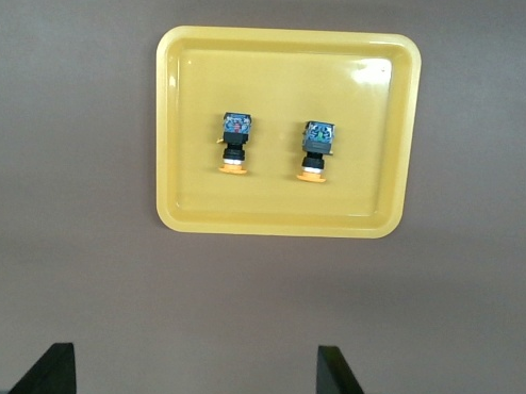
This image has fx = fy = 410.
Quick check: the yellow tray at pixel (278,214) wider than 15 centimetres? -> yes
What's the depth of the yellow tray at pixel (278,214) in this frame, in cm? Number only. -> 58.6
